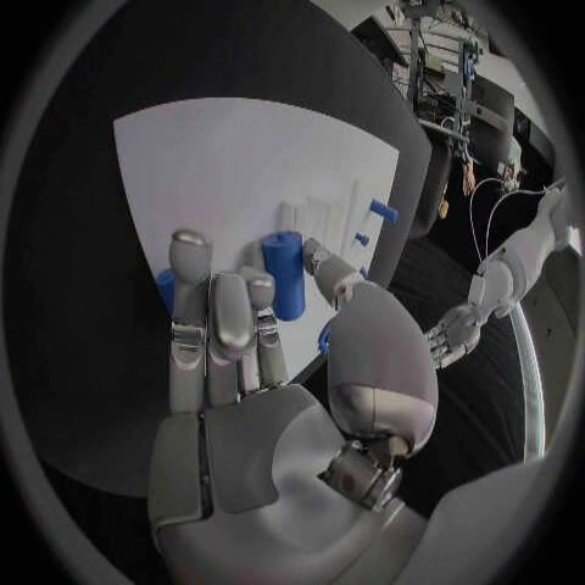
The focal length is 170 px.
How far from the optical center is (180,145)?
69 mm

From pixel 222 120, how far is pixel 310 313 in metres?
0.232

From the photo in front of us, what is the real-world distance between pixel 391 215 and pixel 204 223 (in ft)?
0.784

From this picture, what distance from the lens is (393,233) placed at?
0.412 meters

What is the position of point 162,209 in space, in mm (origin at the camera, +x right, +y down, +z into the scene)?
(-76, -41, 78)

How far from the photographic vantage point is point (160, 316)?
4.29 inches

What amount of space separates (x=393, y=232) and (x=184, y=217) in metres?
0.498

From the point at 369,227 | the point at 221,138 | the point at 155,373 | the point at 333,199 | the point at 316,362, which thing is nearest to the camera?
the point at 221,138

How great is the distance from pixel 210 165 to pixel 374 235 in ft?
1.046

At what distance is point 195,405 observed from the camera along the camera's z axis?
0.069 m

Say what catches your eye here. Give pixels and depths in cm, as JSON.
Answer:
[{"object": "white board", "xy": [244, 171], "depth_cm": 10.2}, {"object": "blue cylinder", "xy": [283, 274], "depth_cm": 13.3}]

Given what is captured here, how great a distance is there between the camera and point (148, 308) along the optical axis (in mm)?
100

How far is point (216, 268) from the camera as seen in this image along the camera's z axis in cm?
12.3

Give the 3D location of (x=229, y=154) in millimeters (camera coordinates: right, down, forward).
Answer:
(-38, -73, 90)

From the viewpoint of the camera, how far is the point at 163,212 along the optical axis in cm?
8.0

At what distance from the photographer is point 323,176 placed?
14.8 centimetres

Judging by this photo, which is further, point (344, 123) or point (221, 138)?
point (344, 123)

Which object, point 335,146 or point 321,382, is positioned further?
point 321,382
